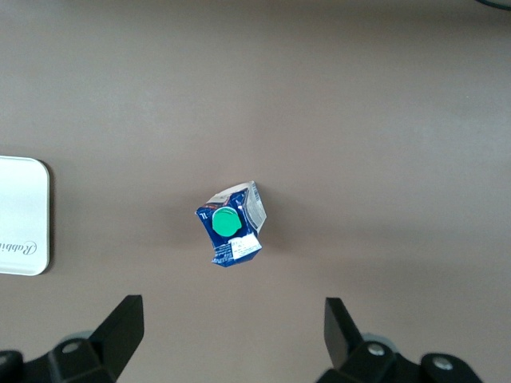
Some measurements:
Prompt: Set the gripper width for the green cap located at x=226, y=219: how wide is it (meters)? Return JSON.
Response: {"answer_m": 0.034}

